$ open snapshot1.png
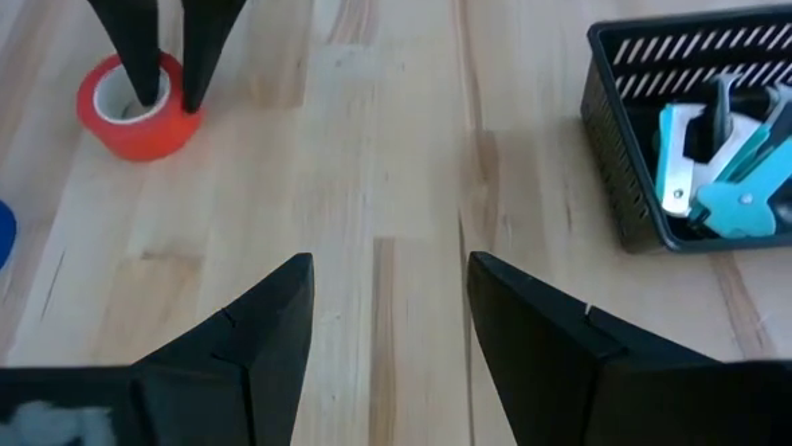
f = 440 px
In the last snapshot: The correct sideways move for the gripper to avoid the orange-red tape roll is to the right.
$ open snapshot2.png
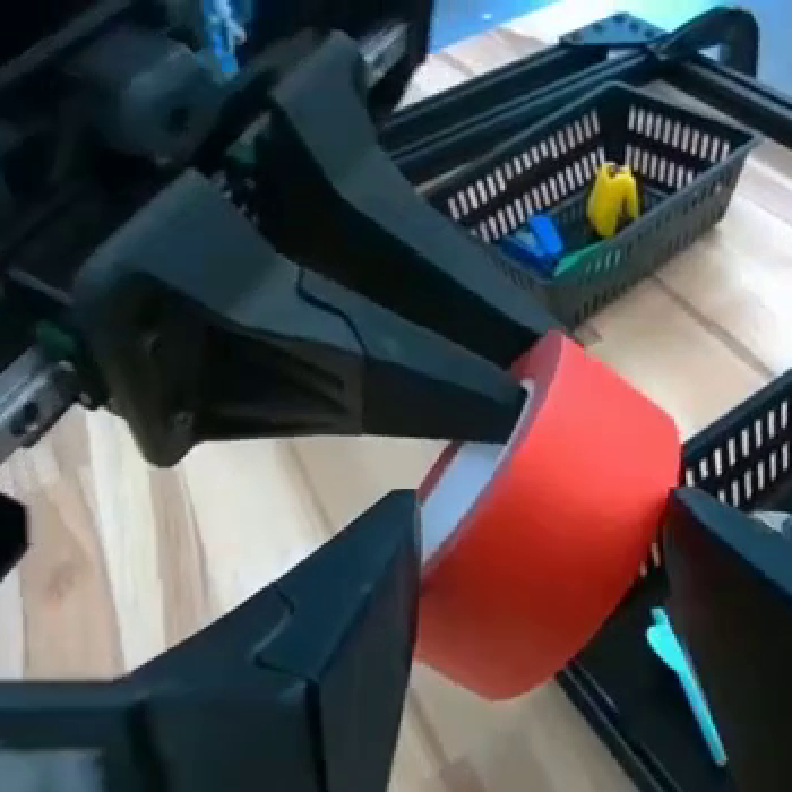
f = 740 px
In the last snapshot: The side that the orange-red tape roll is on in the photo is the right.
